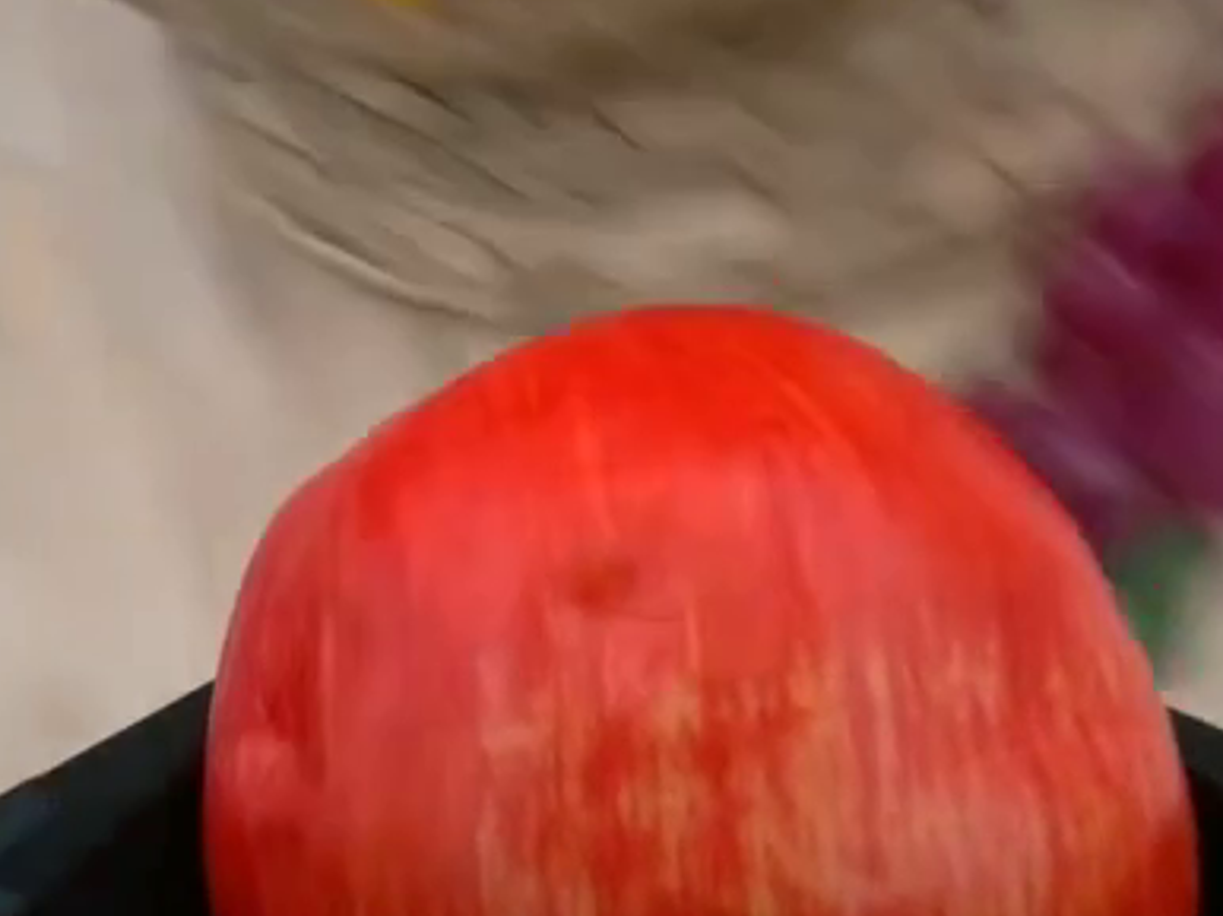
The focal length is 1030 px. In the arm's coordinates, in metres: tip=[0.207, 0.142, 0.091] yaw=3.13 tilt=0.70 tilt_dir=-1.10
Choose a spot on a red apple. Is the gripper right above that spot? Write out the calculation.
Red apple: pixel (698, 692)
Spot straight below the gripper: (660, 680)
Offset right in the picture ≈ 0.015 m
Offset up in the picture ≈ -0.004 m
Picture right, in the arm's axes = (cos(yaw), sin(yaw)) = (cos(3.13), sin(3.13)) = (-1.000, 0.012)
Picture up, in the arm's axes = (-sin(yaw), cos(yaw)) = (-0.012, -1.000)
Move = offset right × picture right + offset up × picture up = 0.015 × (-1.000, 0.012) + (-0.004) × (-0.012, -1.000) = (-0.015, 0.004) m
Target = tip + move = (0.207, 0.142) + (-0.015, 0.004) = (0.192, 0.146) m
Distance to move = √((-0.015)² + 0.004²) = 0.016 m
Lined up (within 0.02 m)? 0.016 < 0.02, so yes
